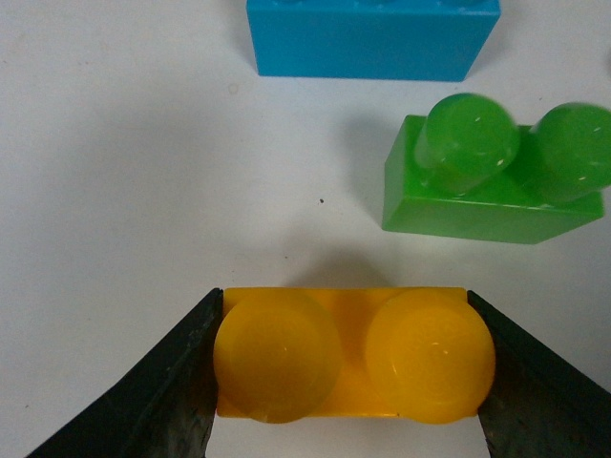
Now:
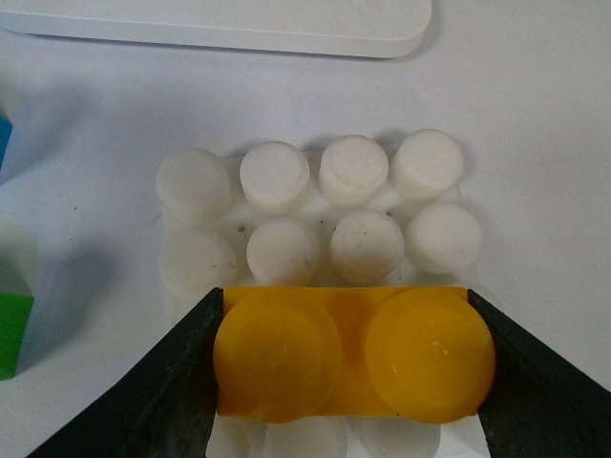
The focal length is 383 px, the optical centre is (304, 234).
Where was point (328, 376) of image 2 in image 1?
moved
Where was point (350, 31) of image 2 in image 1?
out of view
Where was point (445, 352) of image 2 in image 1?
moved
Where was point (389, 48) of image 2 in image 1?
out of view
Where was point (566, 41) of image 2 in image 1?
out of view
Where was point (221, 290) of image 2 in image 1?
on the gripper
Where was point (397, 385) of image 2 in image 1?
moved
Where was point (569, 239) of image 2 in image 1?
out of view
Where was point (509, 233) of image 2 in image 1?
out of view
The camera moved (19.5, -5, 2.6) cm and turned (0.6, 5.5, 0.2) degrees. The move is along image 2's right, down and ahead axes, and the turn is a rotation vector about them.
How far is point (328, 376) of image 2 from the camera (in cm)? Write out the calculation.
Match in image 1: it moved, so can't triangulate
Depth by eye ≈ 7.6 cm
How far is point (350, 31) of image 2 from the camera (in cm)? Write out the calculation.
Match in image 1: out of view, so can't triangulate
Depth by eye ≈ 18.3 cm
